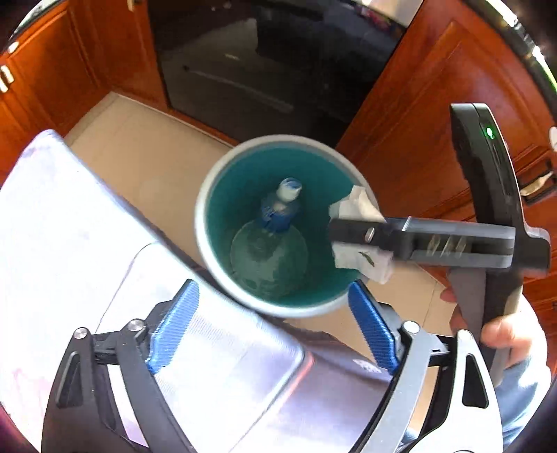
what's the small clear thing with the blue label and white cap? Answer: it's a plastic bottle.
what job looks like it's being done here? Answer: throwing trash in a bin
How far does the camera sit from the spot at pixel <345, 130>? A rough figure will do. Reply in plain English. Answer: Looks like 17 in.
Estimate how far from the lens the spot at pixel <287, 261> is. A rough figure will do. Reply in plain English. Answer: Somewhere near 19 in.
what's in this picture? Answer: a person's hand works a black gripper holding a crumpled white piece over a round teal-lined bin with a plastic bottle in it, next to reddish wood cabinets and a tan floor.
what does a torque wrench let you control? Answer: how tightly a bolt is turned
